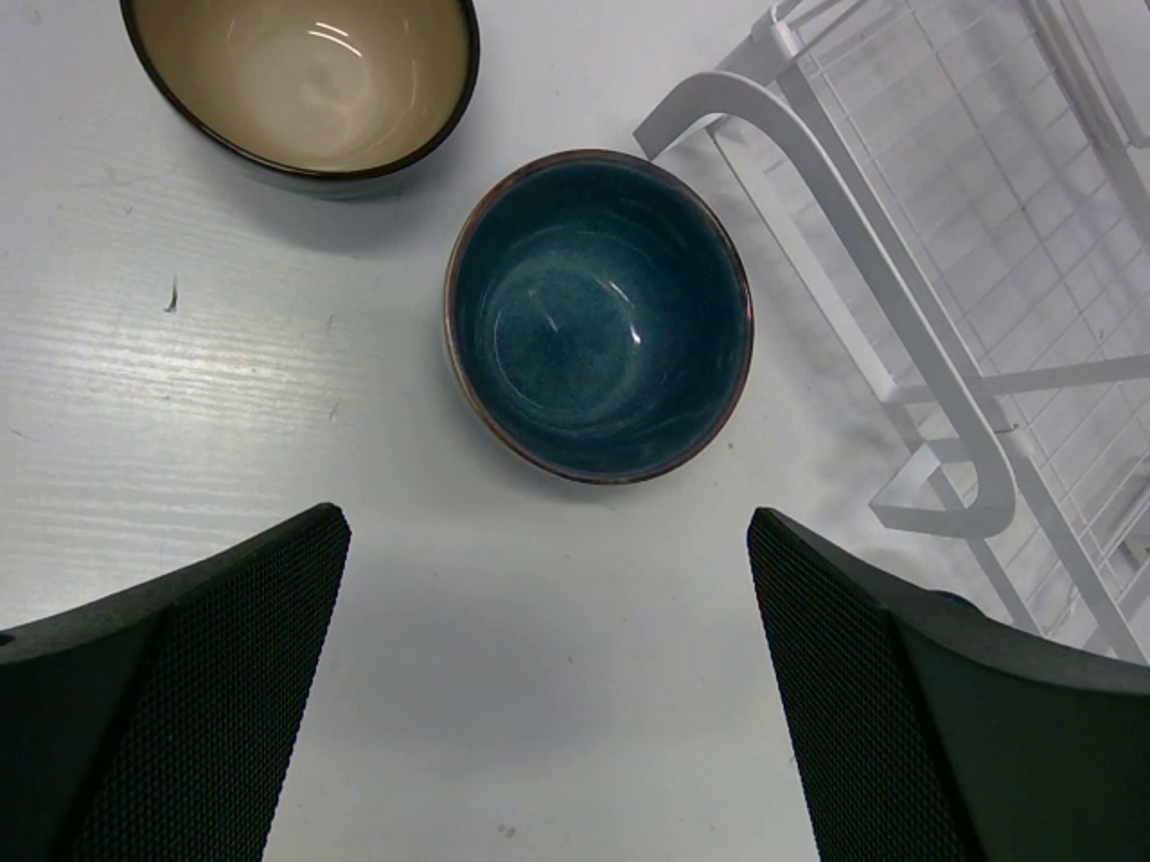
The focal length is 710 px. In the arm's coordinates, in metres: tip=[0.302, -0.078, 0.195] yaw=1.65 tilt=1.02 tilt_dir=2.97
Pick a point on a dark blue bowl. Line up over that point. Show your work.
Dark blue bowl: pixel (599, 315)
Going straight down, the gripper lands at: (407, 506)
Error right in the picture ≈ 0.090 m
Error up in the picture ≈ 0.096 m
Picture right, in the arm's axes = (cos(yaw), sin(yaw)) = (cos(1.65), sin(1.65)) = (-0.079, 0.997)
Picture up, in the arm's axes = (-sin(yaw), cos(yaw)) = (-0.997, -0.079)
Move = error right * picture right + error up * picture up = 0.090 * (-0.079, 0.997) + 0.096 * (-0.997, -0.079) = (-0.103, 0.082) m
Target = tip + move = (0.302, -0.078) + (-0.103, 0.082) = (0.199, 0.004) m
Length of the move = sqrt((-0.103)^2 + 0.082^2) = 0.132 m
Lined up to begin with (within 0.02 m)? 0.132 >= 0.02, so no
